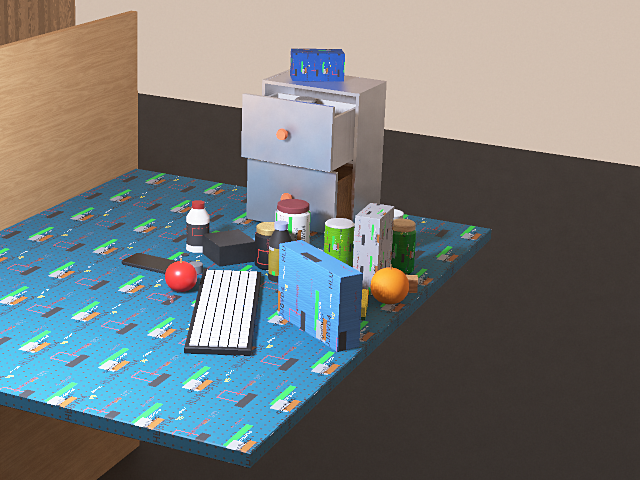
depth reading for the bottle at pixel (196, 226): 10.5 feet
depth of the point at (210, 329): 9.1 feet
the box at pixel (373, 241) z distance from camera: 9.8 feet
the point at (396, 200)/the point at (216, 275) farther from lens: the point at (396, 200)
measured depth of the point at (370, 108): 11.2 feet
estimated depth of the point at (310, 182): 11.0 feet
